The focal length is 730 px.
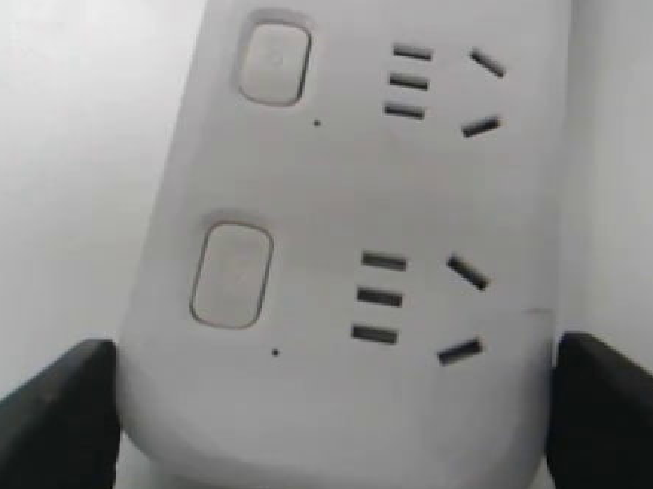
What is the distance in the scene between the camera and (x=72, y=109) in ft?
0.54

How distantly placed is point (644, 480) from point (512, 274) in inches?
2.11

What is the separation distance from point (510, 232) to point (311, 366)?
1.67 inches

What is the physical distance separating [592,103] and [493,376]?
8.6 centimetres

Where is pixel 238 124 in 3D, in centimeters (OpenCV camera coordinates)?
(-1.6, -2.2, 13.1)

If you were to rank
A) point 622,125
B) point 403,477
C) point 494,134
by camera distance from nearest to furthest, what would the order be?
1. point 403,477
2. point 494,134
3. point 622,125

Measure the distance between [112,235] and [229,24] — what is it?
0.169ft

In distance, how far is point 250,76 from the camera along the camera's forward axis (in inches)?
5.32

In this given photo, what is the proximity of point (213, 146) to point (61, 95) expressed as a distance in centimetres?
5.6

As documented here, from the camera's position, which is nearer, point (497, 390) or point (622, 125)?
point (497, 390)

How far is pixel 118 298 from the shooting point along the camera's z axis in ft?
0.50

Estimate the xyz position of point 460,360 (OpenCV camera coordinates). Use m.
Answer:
(0.022, 0.019, 0.119)

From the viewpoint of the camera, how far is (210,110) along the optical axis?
0.13 meters

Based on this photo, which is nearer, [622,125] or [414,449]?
[414,449]

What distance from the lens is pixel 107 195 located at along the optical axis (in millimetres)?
159

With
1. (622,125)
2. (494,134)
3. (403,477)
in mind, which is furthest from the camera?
(622,125)

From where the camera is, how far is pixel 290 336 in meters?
0.12

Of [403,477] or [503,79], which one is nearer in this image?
[403,477]

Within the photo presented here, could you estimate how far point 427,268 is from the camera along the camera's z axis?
124 millimetres

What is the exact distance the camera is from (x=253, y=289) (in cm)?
12.1

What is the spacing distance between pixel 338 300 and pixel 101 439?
0.154 feet

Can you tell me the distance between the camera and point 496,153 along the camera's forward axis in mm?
133

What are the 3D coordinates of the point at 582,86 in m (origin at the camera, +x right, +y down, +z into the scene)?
(0.061, -0.038, 0.176)
